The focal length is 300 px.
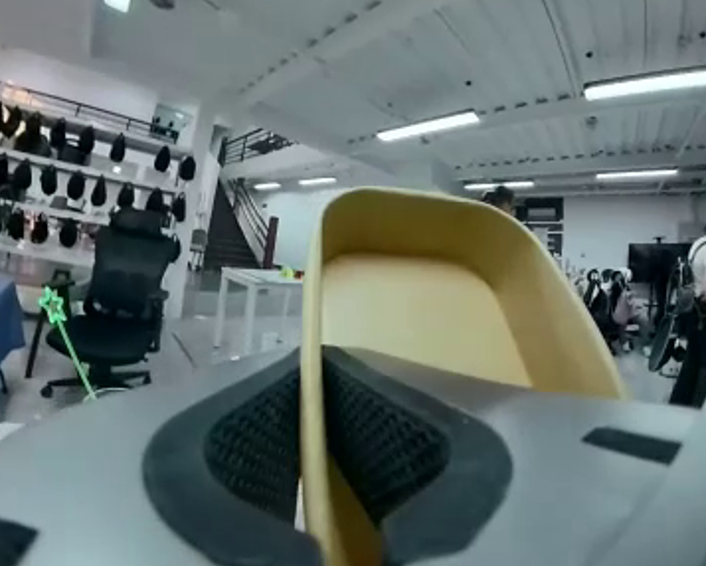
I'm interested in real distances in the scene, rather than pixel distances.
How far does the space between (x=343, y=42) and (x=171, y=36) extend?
69.44 inches

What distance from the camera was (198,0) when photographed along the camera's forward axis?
1.49m

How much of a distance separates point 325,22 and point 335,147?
270.4 cm

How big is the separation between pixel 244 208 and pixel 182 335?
3538 millimetres

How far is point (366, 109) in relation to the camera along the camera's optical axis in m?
3.46

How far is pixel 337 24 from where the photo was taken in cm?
185.3

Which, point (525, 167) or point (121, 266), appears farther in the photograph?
point (525, 167)

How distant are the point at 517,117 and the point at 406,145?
1.96 metres

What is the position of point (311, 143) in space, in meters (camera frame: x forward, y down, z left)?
(4.228, -2.141, 0.623)

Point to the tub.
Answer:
[428, 309]

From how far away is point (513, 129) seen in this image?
3523 mm

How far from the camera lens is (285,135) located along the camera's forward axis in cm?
389.5

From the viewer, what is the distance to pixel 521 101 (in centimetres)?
279.9

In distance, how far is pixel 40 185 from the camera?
65.05 inches

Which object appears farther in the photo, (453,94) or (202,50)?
(453,94)

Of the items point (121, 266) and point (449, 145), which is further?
point (449, 145)

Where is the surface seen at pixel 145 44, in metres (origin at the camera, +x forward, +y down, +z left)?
(1.981, -2.366, 2.149)

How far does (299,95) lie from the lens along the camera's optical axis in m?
3.19
